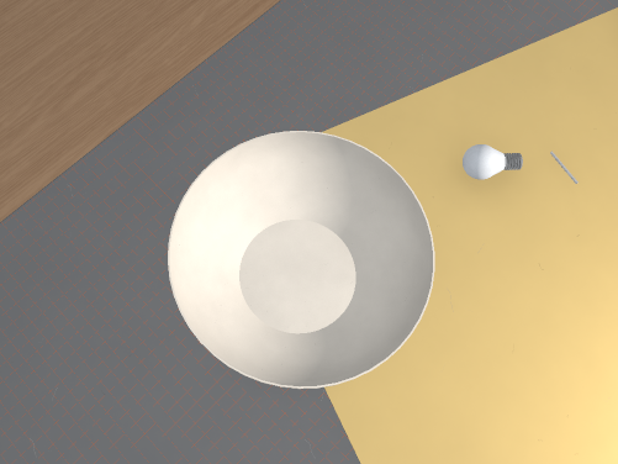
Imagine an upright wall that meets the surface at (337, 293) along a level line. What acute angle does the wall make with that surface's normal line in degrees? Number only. 0
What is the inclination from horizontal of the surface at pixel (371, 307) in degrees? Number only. 41
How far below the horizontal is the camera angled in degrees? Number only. 71
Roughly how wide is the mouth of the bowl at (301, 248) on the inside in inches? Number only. 8.3
